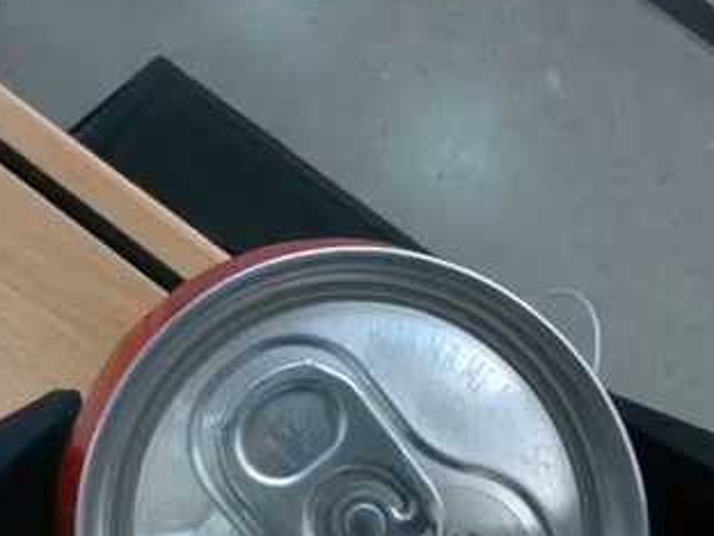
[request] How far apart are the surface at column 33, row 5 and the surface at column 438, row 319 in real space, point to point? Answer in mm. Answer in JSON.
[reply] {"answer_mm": 1369}
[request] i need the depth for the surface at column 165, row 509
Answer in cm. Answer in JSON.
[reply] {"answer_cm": 8.0}
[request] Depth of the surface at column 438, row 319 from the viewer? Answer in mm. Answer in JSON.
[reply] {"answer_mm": 88}
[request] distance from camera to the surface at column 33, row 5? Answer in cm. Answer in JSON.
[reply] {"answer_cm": 124.6}
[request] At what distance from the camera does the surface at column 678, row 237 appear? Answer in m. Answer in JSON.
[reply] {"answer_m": 1.316}
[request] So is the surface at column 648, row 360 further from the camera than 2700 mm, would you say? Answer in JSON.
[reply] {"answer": false}
